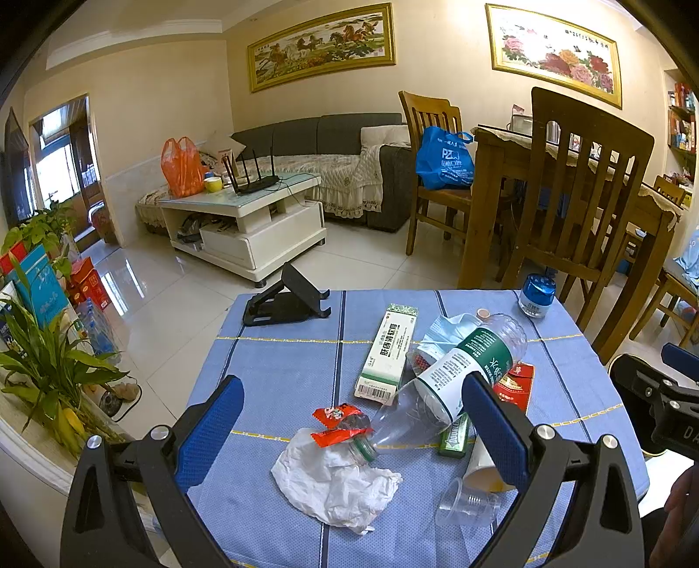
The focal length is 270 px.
Question: Depth of point (226, 289) from the viewer?
Answer: 131.5 cm

Question: Determine the distance from point (447, 187) to point (436, 515).
Answer: 128.1 cm

Question: Tell me the depth offset from point (262, 404) to point (394, 264).
Answer: 111.2 cm

Question: How much distance lies between point (394, 264) and point (262, 404), point to point?
Answer: 120.7 cm

Question: Need depth of point (436, 515) from the camera.
Answer: 18.6 cm

Question: For this image, determine the depth of point (556, 222).
Answer: 63.9 cm

Question: Tell me which of point (359, 140) and point (447, 187) sits nearer to the lens.
Answer: point (447, 187)

